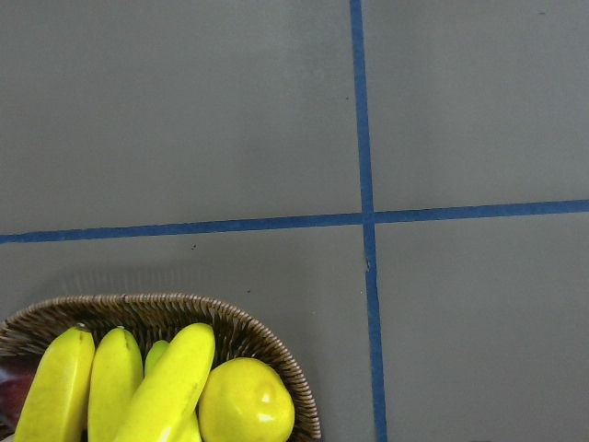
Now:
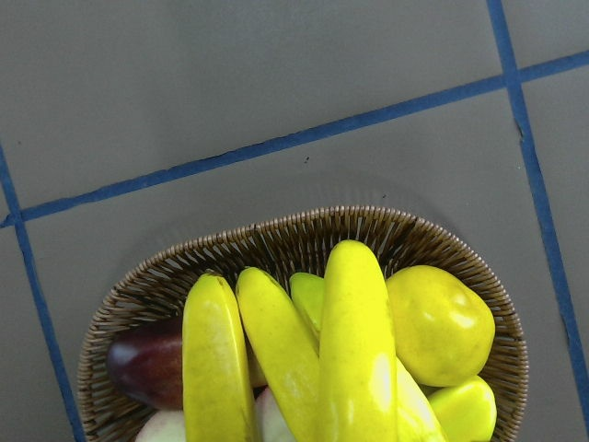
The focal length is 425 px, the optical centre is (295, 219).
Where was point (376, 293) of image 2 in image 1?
[188, 376]
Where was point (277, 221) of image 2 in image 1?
[143, 296]
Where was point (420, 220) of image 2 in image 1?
[253, 321]
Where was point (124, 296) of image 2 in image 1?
[13, 329]
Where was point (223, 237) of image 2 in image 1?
[98, 299]
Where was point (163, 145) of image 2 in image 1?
[85, 209]
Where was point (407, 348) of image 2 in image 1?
[208, 427]
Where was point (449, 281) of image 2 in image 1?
[264, 378]
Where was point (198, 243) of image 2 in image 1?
[77, 300]
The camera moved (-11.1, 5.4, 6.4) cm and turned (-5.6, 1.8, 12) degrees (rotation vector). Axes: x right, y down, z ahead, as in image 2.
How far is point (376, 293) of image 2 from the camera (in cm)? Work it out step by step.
Match in image 1: (188, 376)
Lens distortion: small
Corrected for the turn = (188, 376) rotated by (5.6, -1.8, -12) degrees = (207, 351)
Shift in x = 207 - 376 = -169 px
Pixels from centre = 207 - 295 = -88 px
Depth = (focal length × move right - pixels from centre × move ahead) / shift = (425 × (-11.1) - (-88) × 6.4) / (-169) = (-4717.5 - (-563.2)) / (-169) = -4154.3 / (-169) = 24.6 cm
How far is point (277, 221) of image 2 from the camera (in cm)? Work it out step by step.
Match in image 1: (143, 296)
Lens distortion: small
Corrected for the turn = (143, 296) rotated by (5.6, -1.8, -12) degrees = (146, 286)
Shift in x = 146 - 277 = -131 px
Pixels from centre = 146 - 295 = -149 px
Depth = (focal length × move right - pixels from centre × move ahead) / shift = (425 × (-11.1) - (-149) × 6.4) / (-131) = (-4717.5 - (-953.6)) / (-131) = -3763.9 / (-131) = 28.7 cm
